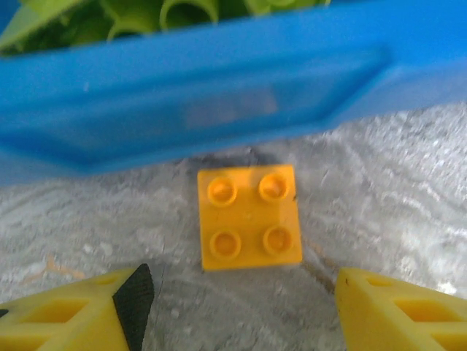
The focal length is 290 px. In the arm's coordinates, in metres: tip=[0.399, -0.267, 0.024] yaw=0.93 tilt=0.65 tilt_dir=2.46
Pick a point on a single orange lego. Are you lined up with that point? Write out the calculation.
Single orange lego: pixel (249, 216)
Going straight down, the gripper lands at: (240, 282)
Offset right in the picture: about 0.002 m
Offset up in the picture: about 0.022 m
Picture right, in the arm's axes = (cos(yaw), sin(yaw)) = (cos(0.93), sin(0.93)) = (0.598, 0.802)
Picture up, in the arm's axes = (-sin(yaw), cos(yaw)) = (-0.802, 0.598)
Move = offset right * picture right + offset up * picture up = 0.002 * (0.598, 0.802) + 0.022 * (-0.802, 0.598) = (-0.016, 0.015) m
New position = tip + move = (0.399, -0.267) + (-0.016, 0.015) = (0.383, -0.252) m
Length of the move = sqrt((-0.016)^2 + 0.015^2) = 0.022 m
Lined up (within 0.02 m)? 0.022 >= 0.02, so no
